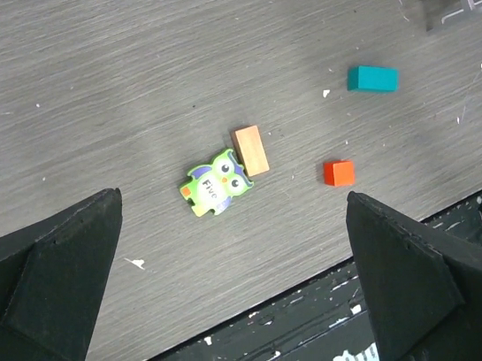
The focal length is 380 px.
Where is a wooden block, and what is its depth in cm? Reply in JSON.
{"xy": [246, 137], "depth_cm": 39.9}
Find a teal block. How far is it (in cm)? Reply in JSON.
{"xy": [371, 78], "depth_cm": 42.9}
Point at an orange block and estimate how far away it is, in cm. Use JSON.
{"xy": [337, 170], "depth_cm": 42.1}
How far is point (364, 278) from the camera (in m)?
0.13
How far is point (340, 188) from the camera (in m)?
0.45
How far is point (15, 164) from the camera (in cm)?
37.3
